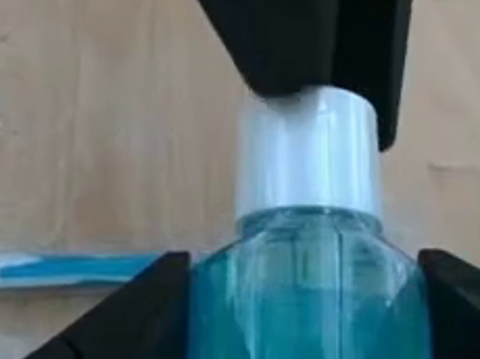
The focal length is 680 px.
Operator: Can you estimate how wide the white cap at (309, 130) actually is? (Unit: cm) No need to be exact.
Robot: 2
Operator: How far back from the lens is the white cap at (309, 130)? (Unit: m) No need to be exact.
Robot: 0.10
